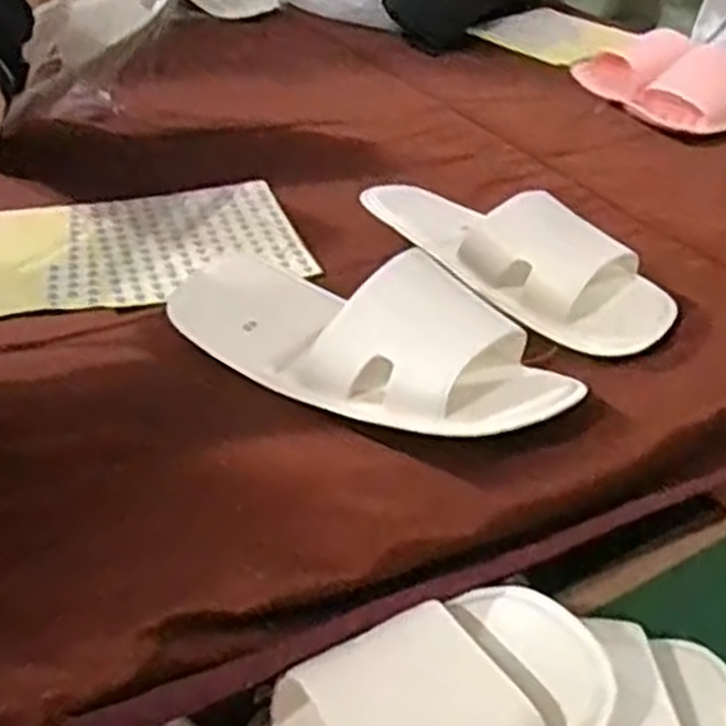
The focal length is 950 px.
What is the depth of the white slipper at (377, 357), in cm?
60.1
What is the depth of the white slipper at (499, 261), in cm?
69.9
